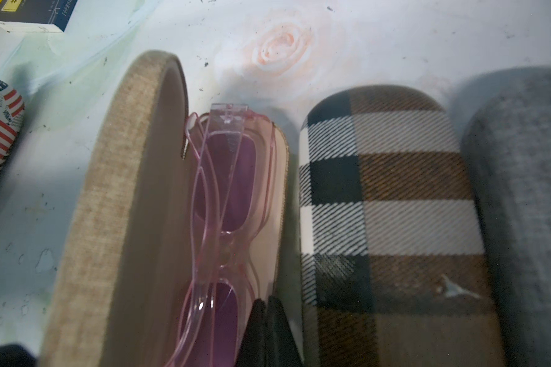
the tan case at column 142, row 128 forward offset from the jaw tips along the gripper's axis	7 mm
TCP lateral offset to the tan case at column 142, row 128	left by 41 mm
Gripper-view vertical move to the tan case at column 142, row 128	up
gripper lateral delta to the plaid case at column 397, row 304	right by 41 mm
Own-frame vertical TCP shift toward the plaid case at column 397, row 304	up
